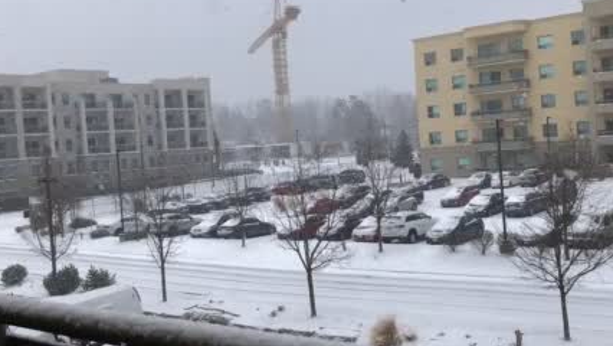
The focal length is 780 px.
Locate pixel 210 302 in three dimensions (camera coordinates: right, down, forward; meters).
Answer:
(-2.33, 3.14, 18.96)

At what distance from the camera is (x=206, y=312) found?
54.9 feet

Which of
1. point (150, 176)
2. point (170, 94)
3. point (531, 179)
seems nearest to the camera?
point (531, 179)

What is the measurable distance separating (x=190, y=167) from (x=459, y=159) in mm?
22388

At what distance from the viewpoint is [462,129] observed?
4434 cm

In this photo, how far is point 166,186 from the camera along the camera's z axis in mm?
46992

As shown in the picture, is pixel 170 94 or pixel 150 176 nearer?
pixel 150 176

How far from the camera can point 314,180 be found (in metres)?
38.3

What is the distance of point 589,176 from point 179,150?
39239 mm

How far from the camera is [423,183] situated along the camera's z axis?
37.7m

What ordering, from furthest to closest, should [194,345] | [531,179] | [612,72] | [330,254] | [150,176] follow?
[150,176], [612,72], [531,179], [330,254], [194,345]

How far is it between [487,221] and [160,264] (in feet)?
36.4

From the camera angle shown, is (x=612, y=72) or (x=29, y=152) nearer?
(x=612, y=72)

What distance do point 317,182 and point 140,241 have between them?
10.4 meters

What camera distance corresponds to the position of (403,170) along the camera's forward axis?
50434 millimetres

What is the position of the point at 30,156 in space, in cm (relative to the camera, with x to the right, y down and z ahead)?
(-1830, -110, 5241)

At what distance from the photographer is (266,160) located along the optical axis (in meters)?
78.0

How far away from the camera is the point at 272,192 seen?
37.7 m

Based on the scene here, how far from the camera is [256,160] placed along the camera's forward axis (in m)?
75.9

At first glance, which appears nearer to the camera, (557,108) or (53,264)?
(53,264)

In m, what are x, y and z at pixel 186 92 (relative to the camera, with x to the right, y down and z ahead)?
(-9.39, -6.25, 61.24)

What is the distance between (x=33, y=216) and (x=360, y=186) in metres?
13.6

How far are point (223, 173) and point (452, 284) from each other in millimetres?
39832
